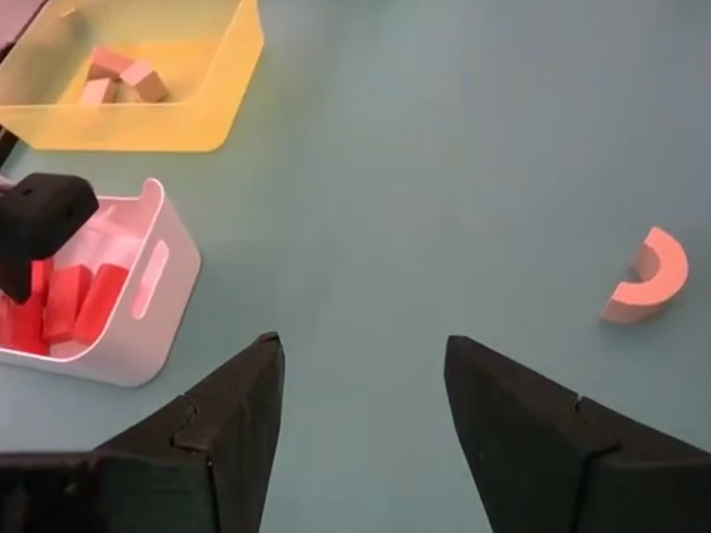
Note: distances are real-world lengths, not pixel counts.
> Kindly provide the distance between point x=131, y=418 and point x=135, y=387.
around 2.2 centimetres
> Is point x=131, y=418 less than 18 centimetres from the camera? True or false?
false
> Quick check: how far is point x=104, y=336 from point x=328, y=49?
around 36.9 centimetres
> am i right that point x=277, y=360 is further from camera than point x=628, y=131
True or false?
false
> Could you tell me how far apart point x=628, y=131 and point x=277, y=360 really are?
around 39.8 centimetres
> What's the range from the camera to point x=311, y=361?
around 33.3 centimetres
> How much distance separates the camera from point x=104, y=336?
around 27.6 centimetres
> Which one's further back, point x=328, y=49 or point x=135, y=387?
point x=328, y=49
